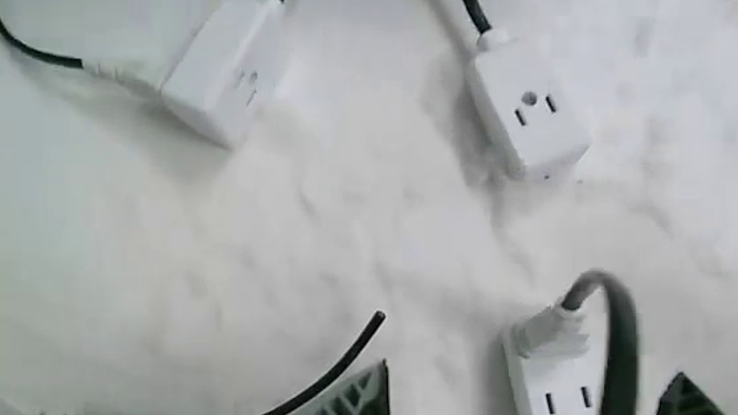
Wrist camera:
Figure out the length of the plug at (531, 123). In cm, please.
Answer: 5.6 cm
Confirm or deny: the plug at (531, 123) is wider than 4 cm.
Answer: no
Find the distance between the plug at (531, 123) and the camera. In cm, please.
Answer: 21.1 cm
